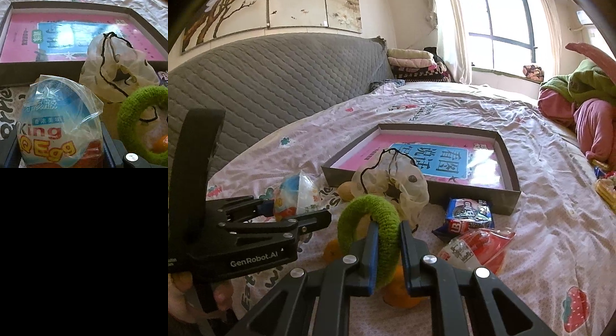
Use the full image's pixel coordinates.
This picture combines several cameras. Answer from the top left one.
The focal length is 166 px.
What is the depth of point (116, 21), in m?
0.362
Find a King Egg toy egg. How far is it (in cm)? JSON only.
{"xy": [60, 136], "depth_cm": 7.6}
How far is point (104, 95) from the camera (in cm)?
15.1
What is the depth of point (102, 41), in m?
0.167
